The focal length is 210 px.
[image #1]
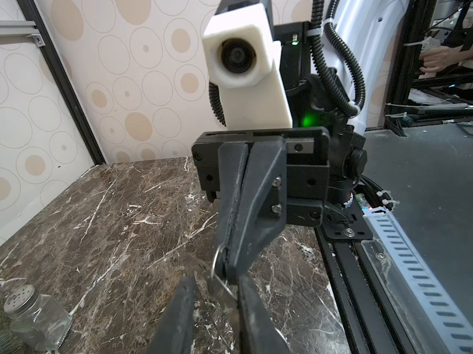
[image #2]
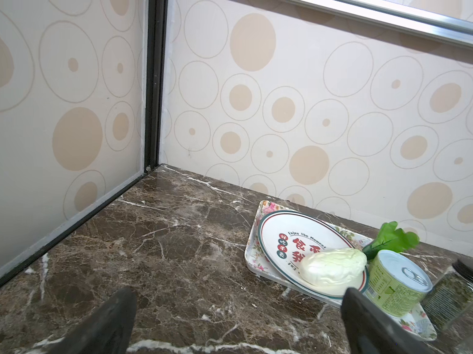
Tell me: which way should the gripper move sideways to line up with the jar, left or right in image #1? left
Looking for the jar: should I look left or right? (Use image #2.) right
